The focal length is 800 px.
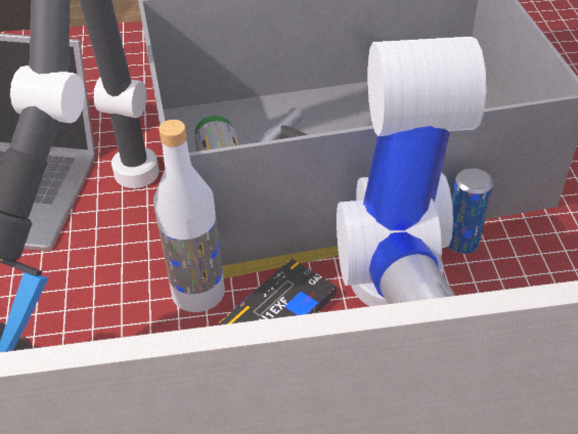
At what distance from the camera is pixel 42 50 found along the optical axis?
91.3cm

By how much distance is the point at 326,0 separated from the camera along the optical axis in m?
1.386

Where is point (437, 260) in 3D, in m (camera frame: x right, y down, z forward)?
(0.173, 0.051, 0.928)

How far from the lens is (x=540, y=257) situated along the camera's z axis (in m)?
1.206

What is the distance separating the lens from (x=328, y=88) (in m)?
1.510

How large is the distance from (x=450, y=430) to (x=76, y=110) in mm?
549

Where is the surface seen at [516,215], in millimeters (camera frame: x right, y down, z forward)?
(363, -3, 1270)

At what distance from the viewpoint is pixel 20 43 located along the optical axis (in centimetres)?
128.5

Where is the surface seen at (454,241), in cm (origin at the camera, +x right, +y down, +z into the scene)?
(24.9, 3.6, 119.7)

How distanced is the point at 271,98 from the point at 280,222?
0.393m

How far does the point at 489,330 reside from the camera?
1.930 ft

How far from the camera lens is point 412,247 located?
0.914m

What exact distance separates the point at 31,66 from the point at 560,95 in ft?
2.472

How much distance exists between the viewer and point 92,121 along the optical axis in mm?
1456

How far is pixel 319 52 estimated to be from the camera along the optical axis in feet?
4.779

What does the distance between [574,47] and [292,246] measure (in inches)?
31.20
